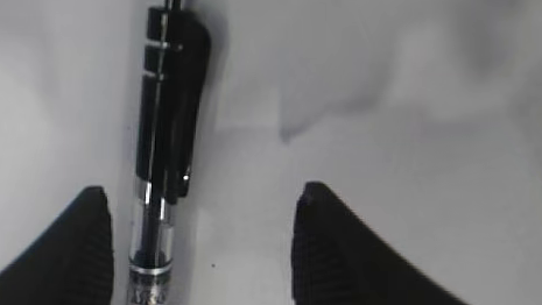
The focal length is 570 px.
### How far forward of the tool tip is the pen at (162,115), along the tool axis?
2 cm

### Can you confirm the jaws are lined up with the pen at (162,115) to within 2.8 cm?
yes

